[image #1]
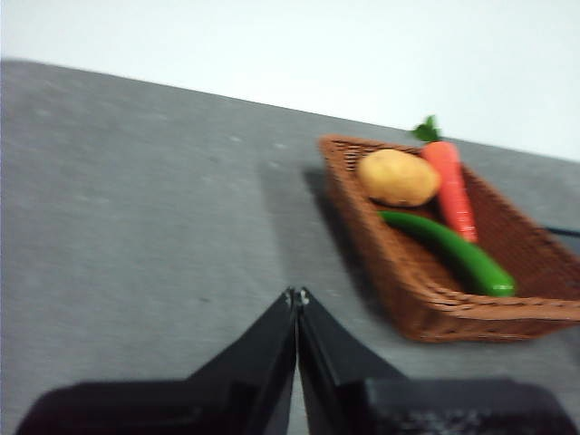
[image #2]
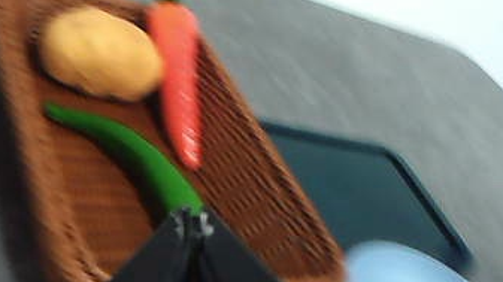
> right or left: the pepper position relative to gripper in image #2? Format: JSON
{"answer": "left"}
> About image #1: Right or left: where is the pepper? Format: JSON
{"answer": "right"}
